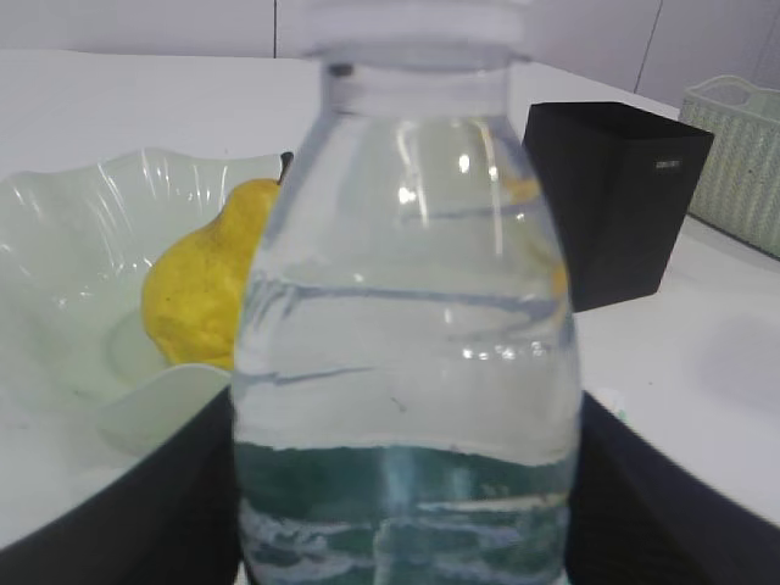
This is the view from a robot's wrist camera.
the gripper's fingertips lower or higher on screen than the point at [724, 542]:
higher
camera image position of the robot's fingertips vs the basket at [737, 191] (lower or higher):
lower
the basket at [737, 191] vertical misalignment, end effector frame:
1.4 inches down
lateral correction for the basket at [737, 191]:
right
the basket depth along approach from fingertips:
13.9 inches
